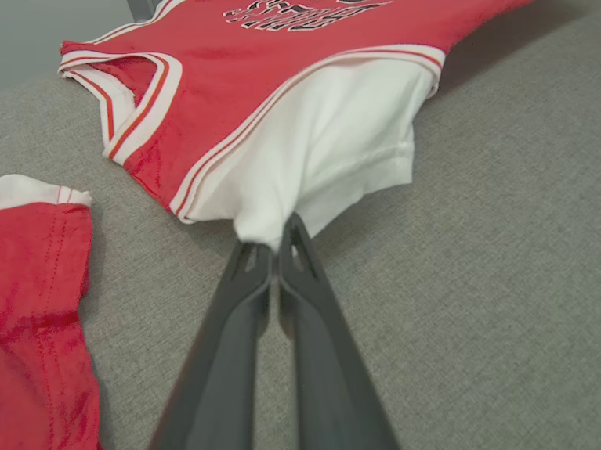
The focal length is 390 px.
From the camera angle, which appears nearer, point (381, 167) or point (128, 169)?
point (381, 167)

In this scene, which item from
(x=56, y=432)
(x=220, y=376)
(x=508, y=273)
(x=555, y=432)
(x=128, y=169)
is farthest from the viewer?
(x=128, y=169)

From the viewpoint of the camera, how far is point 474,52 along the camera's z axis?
289mm

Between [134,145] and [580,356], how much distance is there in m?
0.256

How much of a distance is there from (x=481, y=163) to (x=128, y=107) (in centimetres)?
23.1

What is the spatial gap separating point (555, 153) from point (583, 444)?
155 millimetres

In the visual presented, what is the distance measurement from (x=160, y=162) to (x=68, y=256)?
76 millimetres

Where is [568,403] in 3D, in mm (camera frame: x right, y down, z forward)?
(113, 75, 173)

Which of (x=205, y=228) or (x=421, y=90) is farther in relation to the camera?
(x=205, y=228)

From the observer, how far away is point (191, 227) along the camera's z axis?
7.98 inches

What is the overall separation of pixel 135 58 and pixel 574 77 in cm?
32.3

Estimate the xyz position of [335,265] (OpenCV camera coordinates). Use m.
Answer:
(0.017, 0.020, 0.195)

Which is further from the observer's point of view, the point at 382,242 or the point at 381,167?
the point at 382,242

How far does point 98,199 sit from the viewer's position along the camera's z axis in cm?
21.4

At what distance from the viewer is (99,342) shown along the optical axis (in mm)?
170

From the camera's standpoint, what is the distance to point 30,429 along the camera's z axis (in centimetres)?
13.4

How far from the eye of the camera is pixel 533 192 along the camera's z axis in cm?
22.4

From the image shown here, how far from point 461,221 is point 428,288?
0.044m

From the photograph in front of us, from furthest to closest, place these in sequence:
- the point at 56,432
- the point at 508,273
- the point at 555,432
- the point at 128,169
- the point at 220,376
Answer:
the point at 128,169, the point at 508,273, the point at 555,432, the point at 56,432, the point at 220,376

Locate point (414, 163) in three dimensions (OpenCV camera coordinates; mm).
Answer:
(66, -36, 230)

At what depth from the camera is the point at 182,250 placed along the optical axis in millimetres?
196

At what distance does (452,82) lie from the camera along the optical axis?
0.884ft

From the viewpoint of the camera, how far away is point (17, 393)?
0.439 ft
